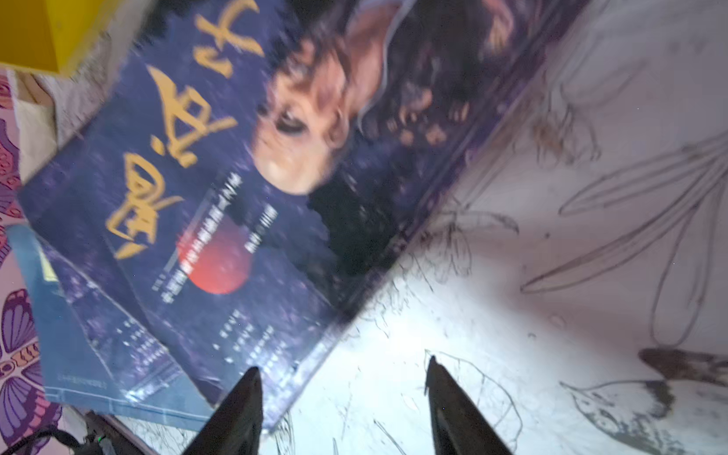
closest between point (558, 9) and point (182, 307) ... point (558, 9)
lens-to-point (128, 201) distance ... 14 centimetres
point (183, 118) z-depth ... 13 centimetres
